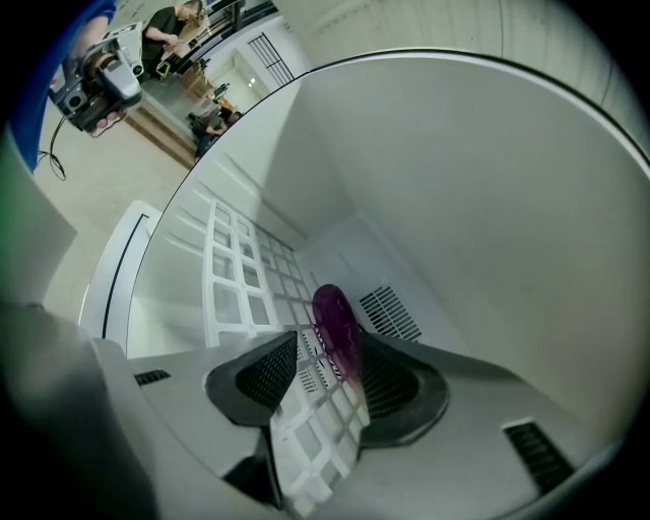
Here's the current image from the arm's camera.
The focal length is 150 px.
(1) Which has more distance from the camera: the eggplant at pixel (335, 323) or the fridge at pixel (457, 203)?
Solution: eggplant
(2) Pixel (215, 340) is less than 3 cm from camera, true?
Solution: nope
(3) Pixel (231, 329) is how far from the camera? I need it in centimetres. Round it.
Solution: 8
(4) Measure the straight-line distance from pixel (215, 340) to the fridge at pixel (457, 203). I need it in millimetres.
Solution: 155
